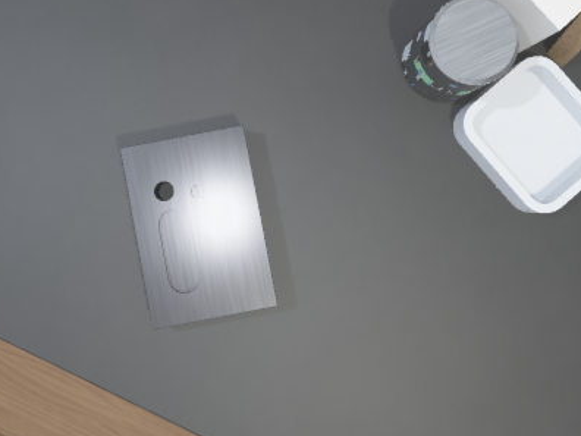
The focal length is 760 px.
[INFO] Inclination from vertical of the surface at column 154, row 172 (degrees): 89
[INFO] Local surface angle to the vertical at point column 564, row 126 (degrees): 90
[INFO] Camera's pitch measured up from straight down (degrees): 4
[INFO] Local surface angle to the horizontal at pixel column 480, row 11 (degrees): 0
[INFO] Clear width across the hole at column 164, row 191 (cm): 1.8
